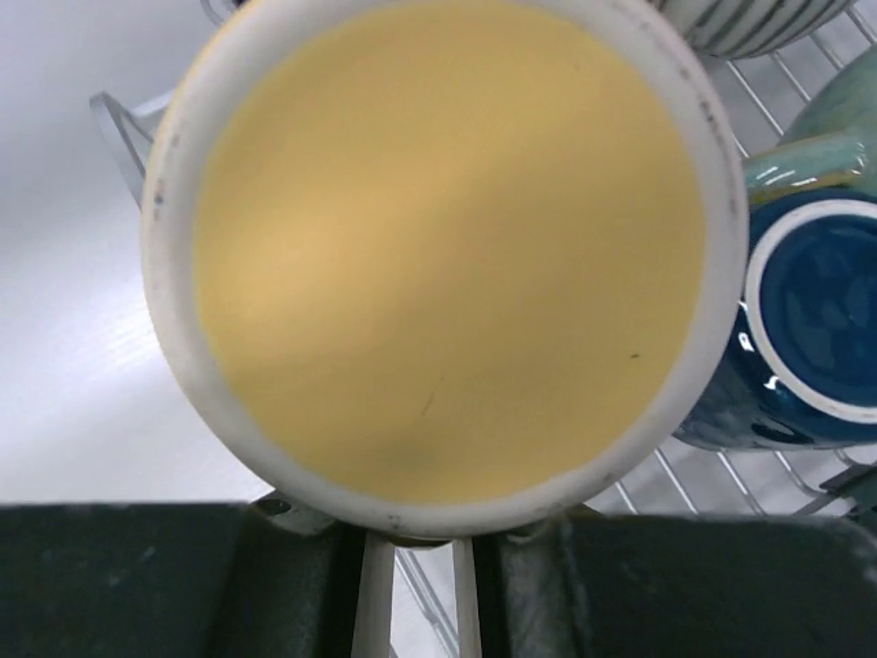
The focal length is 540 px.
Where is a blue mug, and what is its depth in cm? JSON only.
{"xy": [792, 384], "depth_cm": 15.6}
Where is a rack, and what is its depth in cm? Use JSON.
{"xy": [765, 89], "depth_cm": 30.9}
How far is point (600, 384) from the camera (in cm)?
6.9
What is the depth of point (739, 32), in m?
0.243
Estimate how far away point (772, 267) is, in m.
0.163
